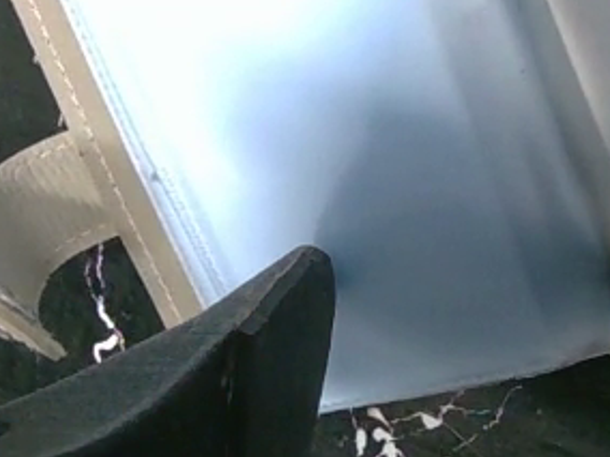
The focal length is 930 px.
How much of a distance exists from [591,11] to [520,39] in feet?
0.039

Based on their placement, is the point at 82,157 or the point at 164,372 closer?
the point at 164,372

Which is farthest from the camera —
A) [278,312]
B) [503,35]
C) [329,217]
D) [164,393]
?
[329,217]

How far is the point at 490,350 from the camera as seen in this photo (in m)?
0.163

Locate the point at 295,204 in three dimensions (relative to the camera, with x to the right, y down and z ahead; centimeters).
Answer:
(-0.1, -0.4, 16.6)

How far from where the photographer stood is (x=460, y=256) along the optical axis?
0.157 metres

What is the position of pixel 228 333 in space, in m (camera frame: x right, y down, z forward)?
(-0.008, 0.011, 0.108)

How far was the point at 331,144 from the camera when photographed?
0.158m

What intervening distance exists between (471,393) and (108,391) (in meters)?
0.092

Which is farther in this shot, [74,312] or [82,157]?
[74,312]

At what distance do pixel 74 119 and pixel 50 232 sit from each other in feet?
0.077

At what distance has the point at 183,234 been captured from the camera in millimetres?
179

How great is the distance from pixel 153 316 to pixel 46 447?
0.121 m

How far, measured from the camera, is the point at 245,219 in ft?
0.560

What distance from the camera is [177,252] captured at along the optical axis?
18.2cm

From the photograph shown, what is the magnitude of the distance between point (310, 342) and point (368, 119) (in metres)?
0.039

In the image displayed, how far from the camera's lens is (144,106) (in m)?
0.171

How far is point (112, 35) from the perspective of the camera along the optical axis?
168 mm

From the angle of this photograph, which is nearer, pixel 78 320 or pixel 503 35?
pixel 503 35

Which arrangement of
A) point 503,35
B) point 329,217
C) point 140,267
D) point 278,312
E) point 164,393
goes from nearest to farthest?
point 164,393
point 278,312
point 503,35
point 329,217
point 140,267

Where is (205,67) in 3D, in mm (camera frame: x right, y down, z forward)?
(-16, -27, 163)

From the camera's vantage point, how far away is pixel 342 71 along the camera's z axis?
0.500 ft
